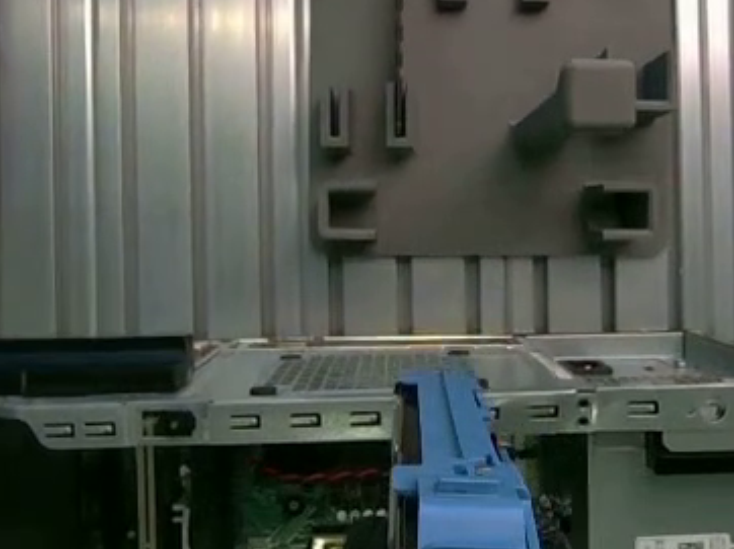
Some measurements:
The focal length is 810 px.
Behind point column 615, row 481, at a greater camera distance, sits point column 262, row 136, by 15.3cm.
The image puts point column 645, row 136 at a depth of 45.4cm.
From where the picture was taken, point column 475, row 361 is about 37.3cm away.
In camera coordinates, point column 445, row 355 has a depth of 39.9cm.
The camera sees point column 698, row 537 at a depth of 31.1cm.
The image puts point column 232, row 363 at a depth of 38.1cm.
The real-world distance between point column 475, row 361 and point column 698, row 537 is approximately 11.8cm.
